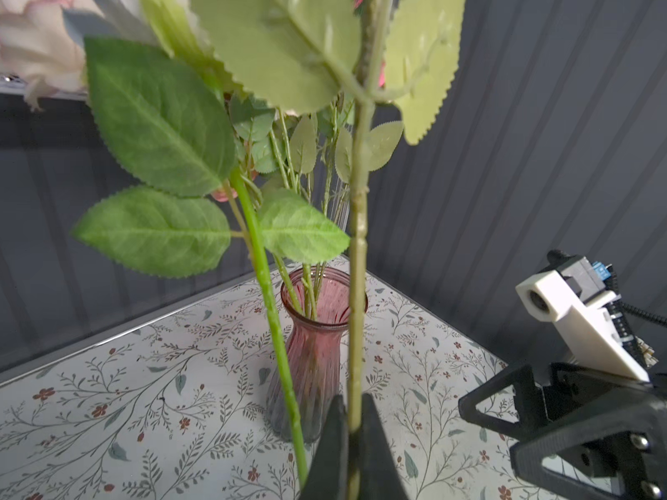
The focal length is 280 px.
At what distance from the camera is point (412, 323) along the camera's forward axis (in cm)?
62.9

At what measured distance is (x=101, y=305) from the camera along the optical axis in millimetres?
485

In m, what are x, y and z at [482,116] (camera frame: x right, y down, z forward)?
(0.303, -0.253, 0.547)

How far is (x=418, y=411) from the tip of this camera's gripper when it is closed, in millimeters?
435

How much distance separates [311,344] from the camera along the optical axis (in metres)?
0.32

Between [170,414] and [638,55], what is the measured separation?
2.731 feet

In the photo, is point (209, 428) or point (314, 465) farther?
point (209, 428)

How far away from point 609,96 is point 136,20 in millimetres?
625

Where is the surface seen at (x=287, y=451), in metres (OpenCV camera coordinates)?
(-0.060, 0.252, 0.380)

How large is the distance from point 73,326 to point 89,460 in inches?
8.39

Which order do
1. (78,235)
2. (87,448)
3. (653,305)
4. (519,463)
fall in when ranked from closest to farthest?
(78,235), (519,463), (87,448), (653,305)

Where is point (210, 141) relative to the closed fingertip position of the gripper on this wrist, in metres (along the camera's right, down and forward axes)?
(-0.052, -0.090, 0.016)

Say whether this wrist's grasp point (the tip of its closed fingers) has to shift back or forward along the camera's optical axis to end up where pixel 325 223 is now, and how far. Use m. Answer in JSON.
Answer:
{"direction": "forward", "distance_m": 0.046}

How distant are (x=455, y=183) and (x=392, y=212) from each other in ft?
0.59

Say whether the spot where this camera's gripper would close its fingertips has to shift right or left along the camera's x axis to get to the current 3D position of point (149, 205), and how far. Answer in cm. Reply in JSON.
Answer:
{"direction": "left", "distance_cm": 7.5}

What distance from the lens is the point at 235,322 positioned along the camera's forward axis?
545 millimetres

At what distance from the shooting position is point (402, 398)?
0.47m

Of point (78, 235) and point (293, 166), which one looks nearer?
point (78, 235)

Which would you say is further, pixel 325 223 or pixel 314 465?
pixel 325 223

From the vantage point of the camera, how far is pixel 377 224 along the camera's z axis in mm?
786

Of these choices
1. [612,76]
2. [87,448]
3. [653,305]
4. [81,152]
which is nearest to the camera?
[87,448]

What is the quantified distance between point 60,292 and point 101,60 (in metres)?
0.48

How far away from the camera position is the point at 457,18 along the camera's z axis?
0.08m

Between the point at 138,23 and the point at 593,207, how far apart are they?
64.5 cm

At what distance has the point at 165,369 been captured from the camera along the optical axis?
445 mm

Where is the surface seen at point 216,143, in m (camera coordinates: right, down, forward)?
(-0.044, -0.038, 0.111)
